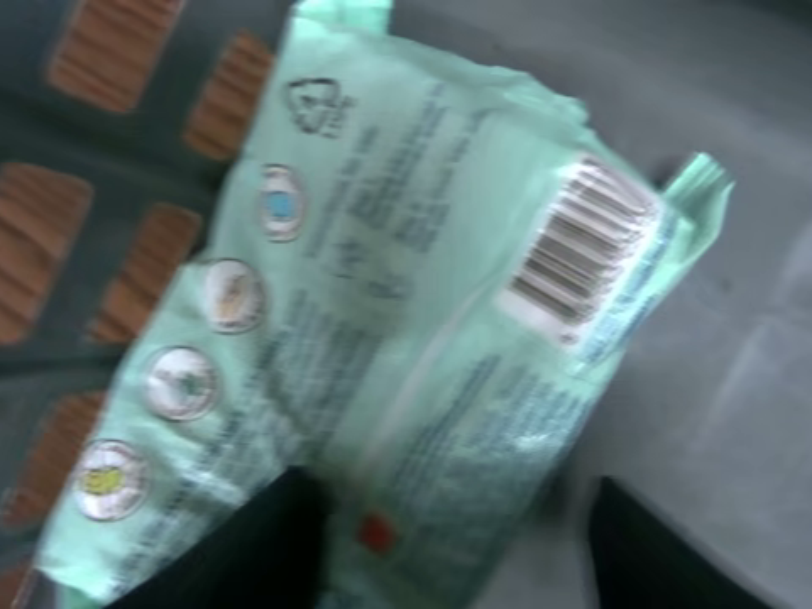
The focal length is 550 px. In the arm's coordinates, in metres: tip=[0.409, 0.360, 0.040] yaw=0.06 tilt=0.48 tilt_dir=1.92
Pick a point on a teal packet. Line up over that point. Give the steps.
Teal packet: at (379, 345)
Going straight down, the gripper lands at: (447, 500)
Gap right in the image ≈ -0.010 m
Gap up in the image ≈ 0.027 m
Image right, in the arm's axes = (cos(yaw), sin(yaw)) = (cos(0.06), sin(0.06)) = (0.998, 0.060)
Image up, in the arm's axes = (-sin(yaw), cos(yaw)) = (-0.060, 0.998)
Move = gap right × image right + gap up × image up = -0.010 × (0.998, 0.060) + 0.027 × (-0.060, 0.998) = (-0.012, 0.026) m
Target = tip + move = (0.409, 0.360) + (-0.012, 0.026) = (0.397, 0.386) m
Length of the move = √((-0.012)² + 0.026²) = 0.029 m
Lined up before moving (within 0.02 m)? 0.029 ≥ 0.02, so no
